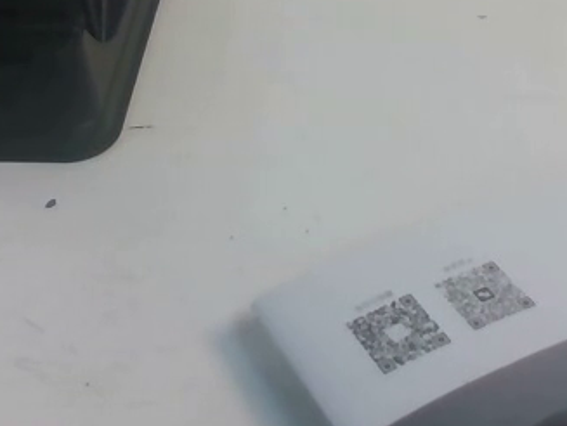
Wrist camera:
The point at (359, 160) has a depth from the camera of 350 millimetres.
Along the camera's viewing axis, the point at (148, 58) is 404 millimetres out.
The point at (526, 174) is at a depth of 339 millimetres.
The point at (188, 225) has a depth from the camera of 329 millimetres.
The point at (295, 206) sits 333 millimetres from the camera.
